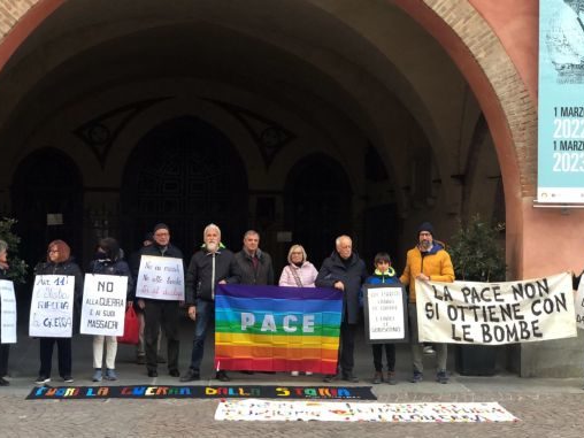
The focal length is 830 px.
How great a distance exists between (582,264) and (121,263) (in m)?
5.54

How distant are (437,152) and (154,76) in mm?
7893

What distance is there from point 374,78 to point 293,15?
2631mm

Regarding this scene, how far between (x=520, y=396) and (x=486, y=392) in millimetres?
361

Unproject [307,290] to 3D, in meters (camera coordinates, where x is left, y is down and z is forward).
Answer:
(-0.18, 0.81, 9.46)

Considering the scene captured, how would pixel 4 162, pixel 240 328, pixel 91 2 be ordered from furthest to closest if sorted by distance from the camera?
pixel 4 162 > pixel 91 2 > pixel 240 328

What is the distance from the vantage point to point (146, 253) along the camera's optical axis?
9.60 metres

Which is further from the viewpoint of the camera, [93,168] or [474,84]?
[93,168]

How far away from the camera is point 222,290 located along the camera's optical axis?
9.43m

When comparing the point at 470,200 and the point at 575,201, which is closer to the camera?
the point at 575,201

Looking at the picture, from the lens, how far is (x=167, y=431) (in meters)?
7.23

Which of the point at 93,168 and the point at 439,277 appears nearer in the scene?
the point at 439,277

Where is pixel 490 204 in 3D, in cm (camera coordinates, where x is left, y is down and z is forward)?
(-338, -26, 1426)

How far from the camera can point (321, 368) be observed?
9528 mm

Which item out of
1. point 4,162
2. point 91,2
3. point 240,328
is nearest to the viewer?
point 240,328

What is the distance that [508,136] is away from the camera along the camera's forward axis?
1032 cm

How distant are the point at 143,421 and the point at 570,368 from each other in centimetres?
539

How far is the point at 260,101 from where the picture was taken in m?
20.5

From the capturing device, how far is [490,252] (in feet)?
34.1

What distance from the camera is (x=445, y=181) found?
1500 centimetres

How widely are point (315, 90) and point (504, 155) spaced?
8.26m

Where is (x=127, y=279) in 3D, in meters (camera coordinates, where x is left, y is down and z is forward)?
(1.87, 0.69, 9.35)

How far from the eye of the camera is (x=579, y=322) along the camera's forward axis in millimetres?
9685
